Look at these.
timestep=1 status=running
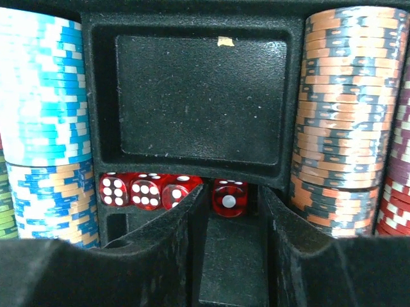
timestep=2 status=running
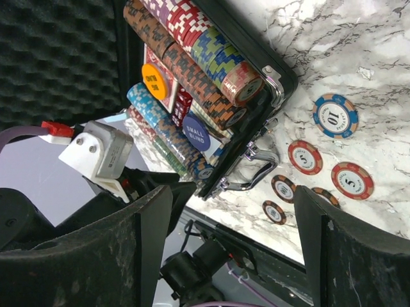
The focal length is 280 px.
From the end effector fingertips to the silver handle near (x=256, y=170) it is 21 centimeters.
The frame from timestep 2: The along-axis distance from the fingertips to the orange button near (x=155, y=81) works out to 22 centimeters.
